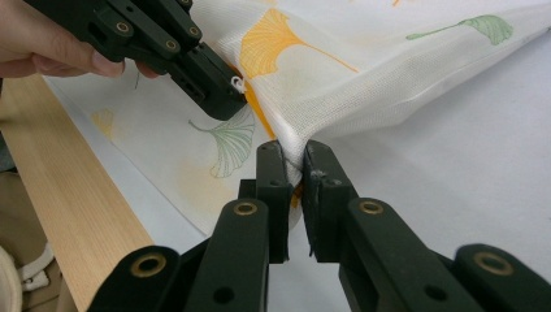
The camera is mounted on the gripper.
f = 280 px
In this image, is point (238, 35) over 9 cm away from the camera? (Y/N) Y.
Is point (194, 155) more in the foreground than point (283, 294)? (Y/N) N.
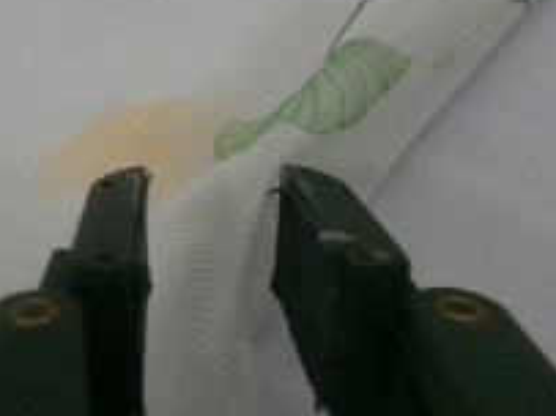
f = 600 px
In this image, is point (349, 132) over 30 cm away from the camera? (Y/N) N.
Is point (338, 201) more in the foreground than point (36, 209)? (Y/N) Y.
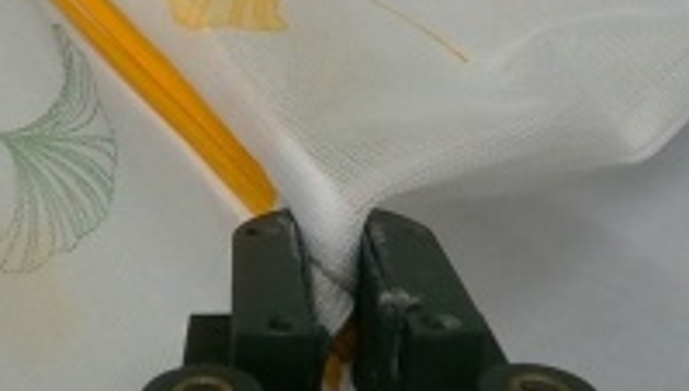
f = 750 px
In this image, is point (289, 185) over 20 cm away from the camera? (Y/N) N.
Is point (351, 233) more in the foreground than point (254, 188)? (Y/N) Y.
